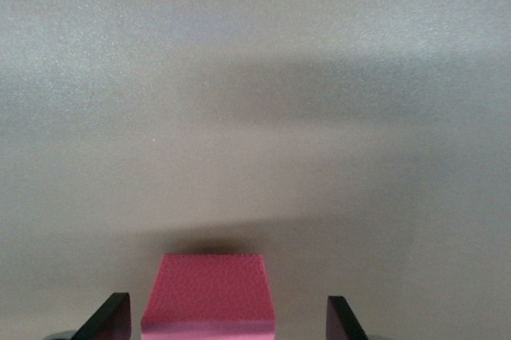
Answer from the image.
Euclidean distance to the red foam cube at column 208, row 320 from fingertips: 2 centimeters
